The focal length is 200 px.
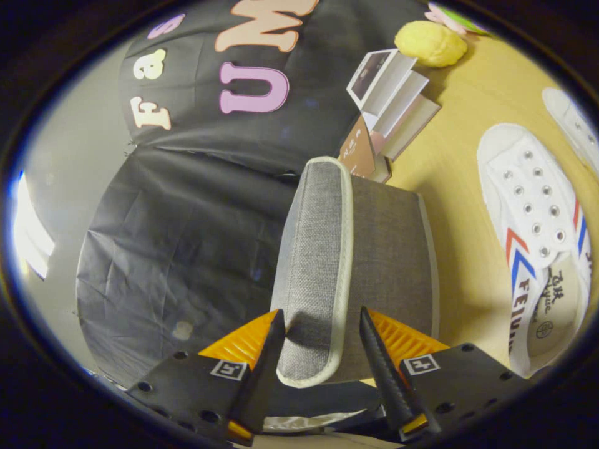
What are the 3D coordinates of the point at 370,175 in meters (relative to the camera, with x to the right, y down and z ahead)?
(0.140, -0.114, 0.380)

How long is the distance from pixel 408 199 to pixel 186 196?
110.4cm

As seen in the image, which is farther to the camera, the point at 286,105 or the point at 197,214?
the point at 197,214

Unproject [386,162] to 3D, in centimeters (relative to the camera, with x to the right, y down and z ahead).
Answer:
(18.2, -15.5, 39.2)

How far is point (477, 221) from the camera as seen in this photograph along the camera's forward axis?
168mm

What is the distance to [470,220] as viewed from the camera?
17.7 centimetres

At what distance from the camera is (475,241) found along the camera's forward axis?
0.166 meters

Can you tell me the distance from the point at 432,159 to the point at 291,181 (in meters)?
0.905

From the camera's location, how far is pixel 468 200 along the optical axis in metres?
0.182

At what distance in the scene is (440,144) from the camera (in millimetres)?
231

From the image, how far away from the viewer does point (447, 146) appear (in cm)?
21.7

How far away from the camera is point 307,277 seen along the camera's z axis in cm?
15.3

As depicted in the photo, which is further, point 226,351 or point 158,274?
point 158,274

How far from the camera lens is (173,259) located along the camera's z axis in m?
0.871

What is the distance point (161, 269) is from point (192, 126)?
87.7 centimetres

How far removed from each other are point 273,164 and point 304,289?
1.008m

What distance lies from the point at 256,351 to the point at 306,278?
0.079 m

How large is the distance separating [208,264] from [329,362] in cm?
91.0

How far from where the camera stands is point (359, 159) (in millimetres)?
454

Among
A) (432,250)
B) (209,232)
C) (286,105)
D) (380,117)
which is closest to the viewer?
(432,250)

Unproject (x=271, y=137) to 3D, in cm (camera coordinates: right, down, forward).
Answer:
(-14.5, -48.5, 91.0)

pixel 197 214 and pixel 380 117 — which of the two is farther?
pixel 197 214

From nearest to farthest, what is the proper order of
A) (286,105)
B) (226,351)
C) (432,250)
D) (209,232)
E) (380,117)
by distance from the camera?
(226,351)
(432,250)
(380,117)
(286,105)
(209,232)
